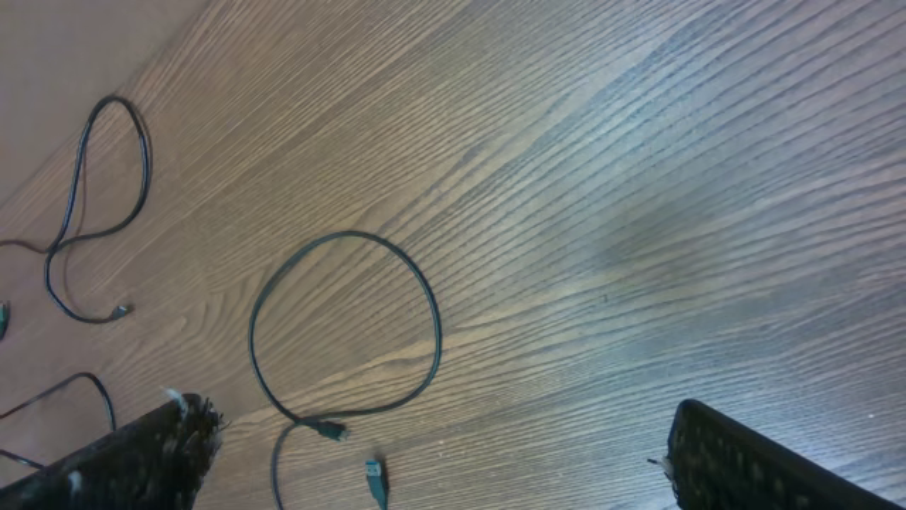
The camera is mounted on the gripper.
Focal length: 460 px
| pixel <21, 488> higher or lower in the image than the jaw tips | Lower. |
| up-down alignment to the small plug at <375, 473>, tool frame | Down by 0.271 metres. |
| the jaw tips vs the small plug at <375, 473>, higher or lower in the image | Higher. |
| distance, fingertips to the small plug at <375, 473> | 0.351 metres. |
